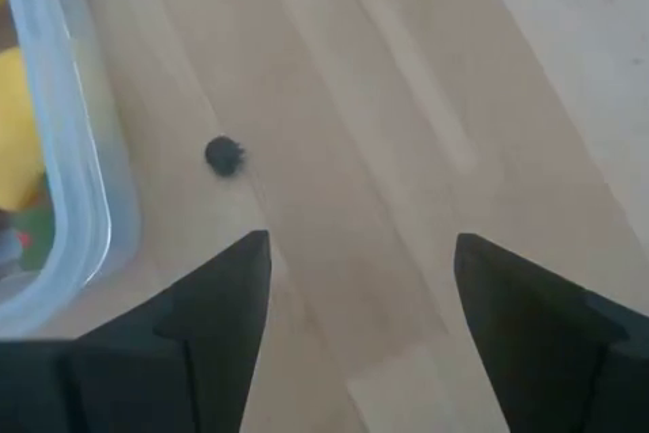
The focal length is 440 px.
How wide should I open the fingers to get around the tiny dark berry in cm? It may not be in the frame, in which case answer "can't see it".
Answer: ~1.6 centimetres
